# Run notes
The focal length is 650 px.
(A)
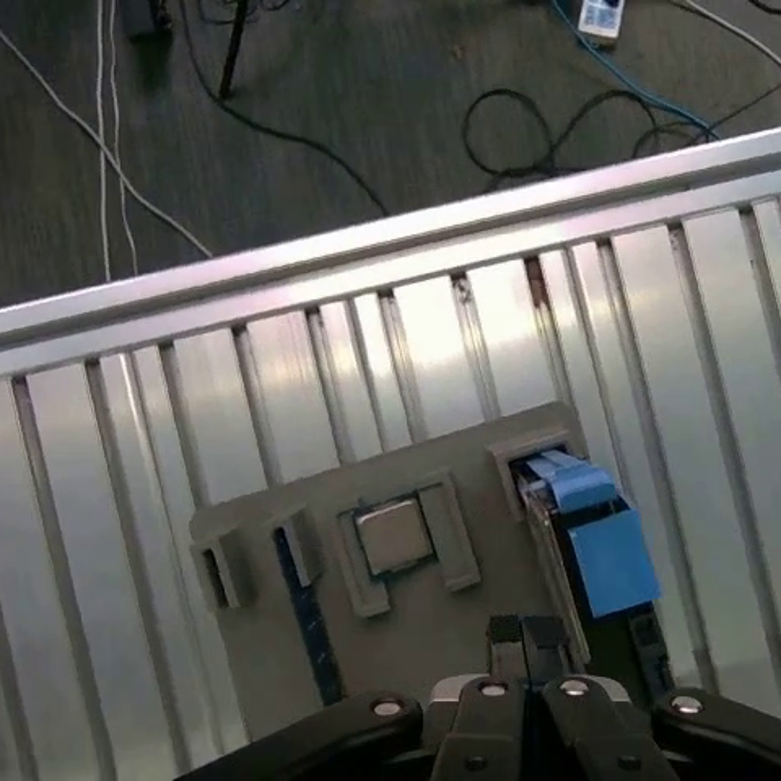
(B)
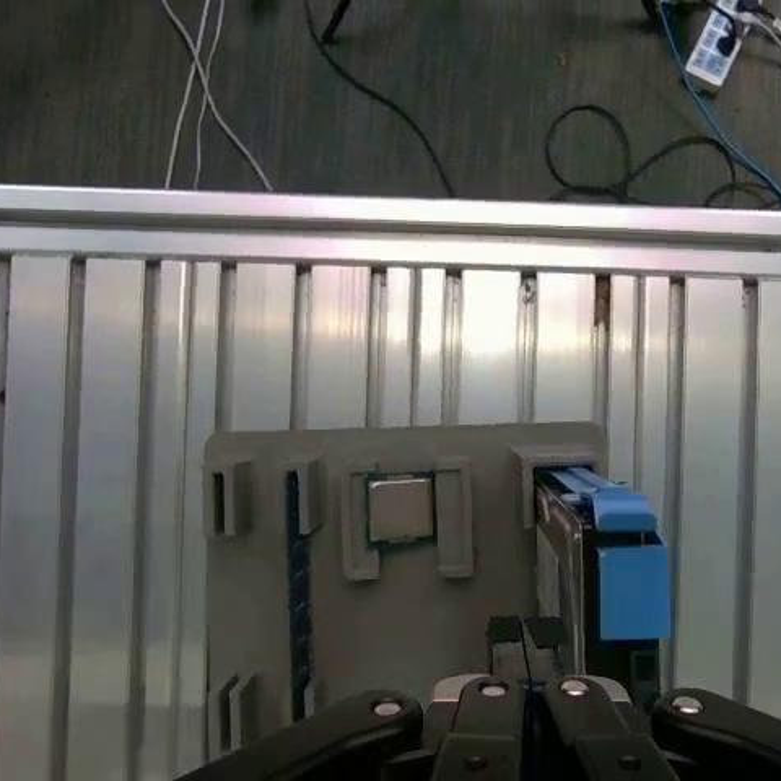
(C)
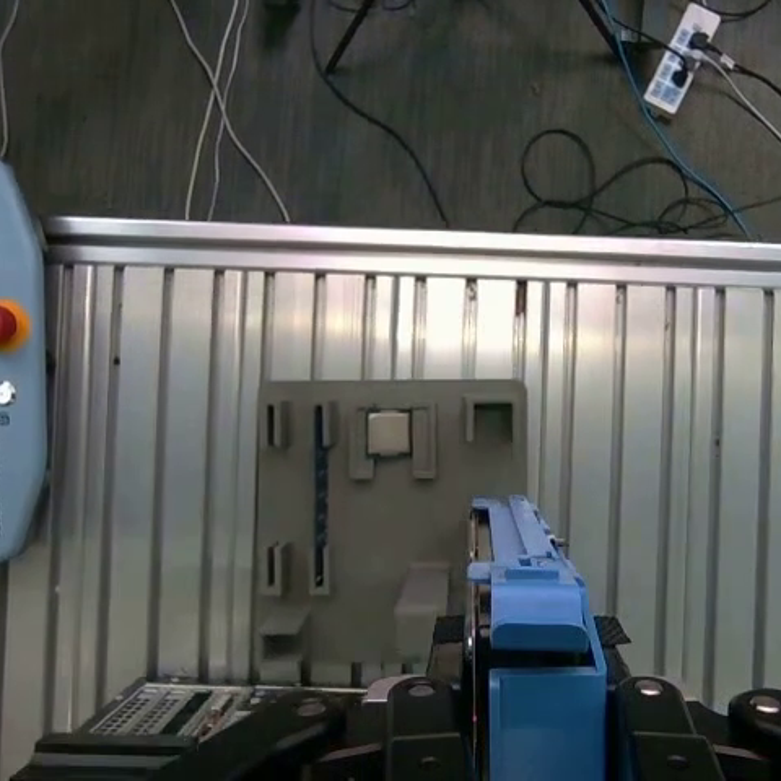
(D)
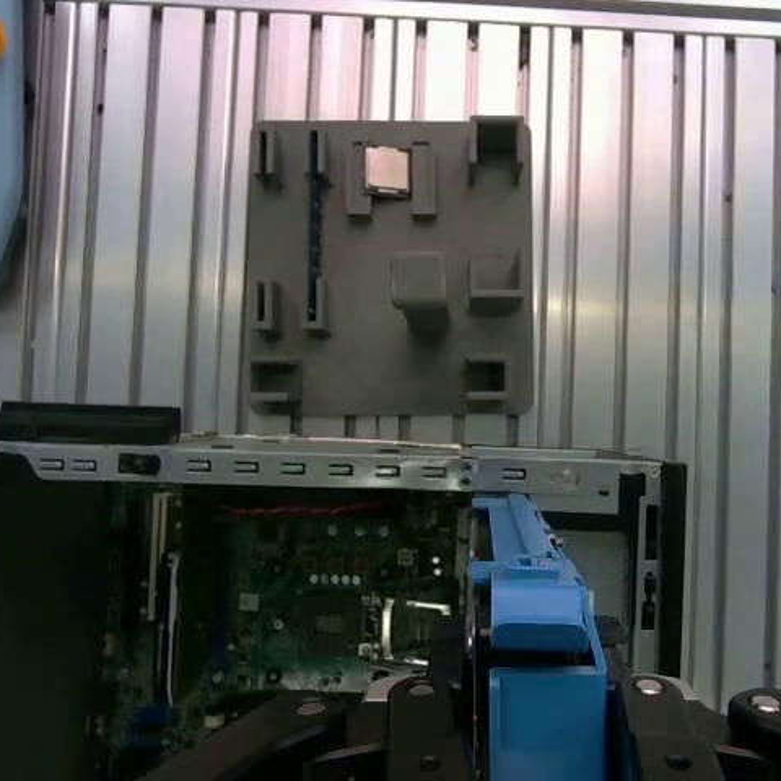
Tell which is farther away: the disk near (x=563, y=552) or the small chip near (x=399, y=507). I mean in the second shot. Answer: The small chip is the farther one.
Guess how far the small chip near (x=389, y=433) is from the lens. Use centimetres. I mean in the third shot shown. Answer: Depth: 49.2 centimetres.
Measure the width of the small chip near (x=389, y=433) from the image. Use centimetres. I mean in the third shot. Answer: Looks like 3.2 centimetres.
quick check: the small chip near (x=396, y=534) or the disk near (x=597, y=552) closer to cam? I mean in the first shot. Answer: Pretty sure it's the disk.
